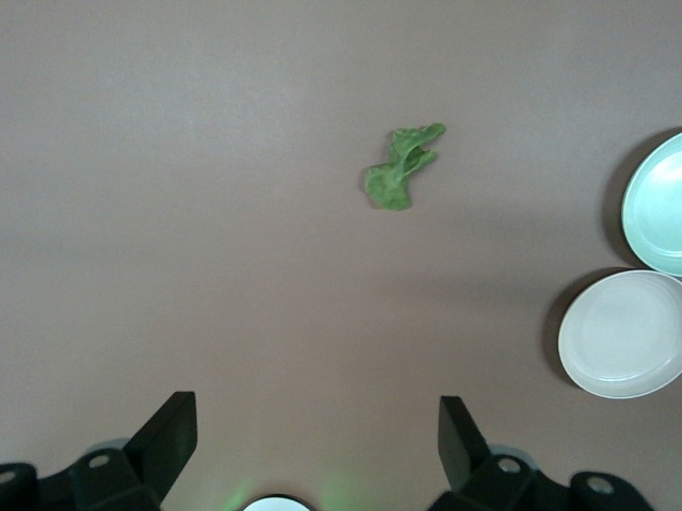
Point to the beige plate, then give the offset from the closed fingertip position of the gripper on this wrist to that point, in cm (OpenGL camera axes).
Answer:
(623, 333), offset (42.1, -4.6, -43.7)

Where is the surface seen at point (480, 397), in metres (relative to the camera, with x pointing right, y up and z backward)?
(0.211, -0.214, -0.641)

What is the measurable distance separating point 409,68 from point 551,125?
201mm

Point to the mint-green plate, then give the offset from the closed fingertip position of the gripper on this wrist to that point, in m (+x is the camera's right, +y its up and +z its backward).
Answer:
(655, 202), offset (0.431, 0.140, -0.388)

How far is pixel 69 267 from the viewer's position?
60.8 centimetres

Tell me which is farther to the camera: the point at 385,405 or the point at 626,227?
the point at 385,405

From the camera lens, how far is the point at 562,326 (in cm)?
58.1

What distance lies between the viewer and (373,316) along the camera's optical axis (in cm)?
61.3

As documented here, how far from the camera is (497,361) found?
0.62 m

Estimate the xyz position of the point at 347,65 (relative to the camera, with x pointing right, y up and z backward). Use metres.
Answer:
(0.005, 0.251, -0.530)

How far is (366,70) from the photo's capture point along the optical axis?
20.90 inches

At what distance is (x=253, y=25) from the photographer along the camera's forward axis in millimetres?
521

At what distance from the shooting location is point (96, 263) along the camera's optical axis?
23.83 inches

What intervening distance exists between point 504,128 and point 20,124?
2.144ft

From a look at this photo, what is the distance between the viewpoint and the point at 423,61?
0.53m

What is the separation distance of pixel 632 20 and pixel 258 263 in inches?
22.63

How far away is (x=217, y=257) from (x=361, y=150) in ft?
0.83

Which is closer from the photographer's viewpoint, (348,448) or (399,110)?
(399,110)

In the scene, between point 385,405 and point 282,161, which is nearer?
point 282,161
